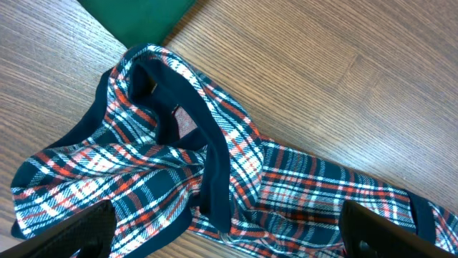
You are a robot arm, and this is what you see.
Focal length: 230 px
Query: If the gripper wants to line up with the green garment at pixel (140, 21), which way should it move laterally?
Result: Left.
Query: Which way should the gripper move sideways to line up with the plaid garment at pixel (290, 188), left or right?
Result: Right.
Query: Quick question: up or down in the image to get the gripper closer to the green garment at pixel (140, 21)?
Result: Up.
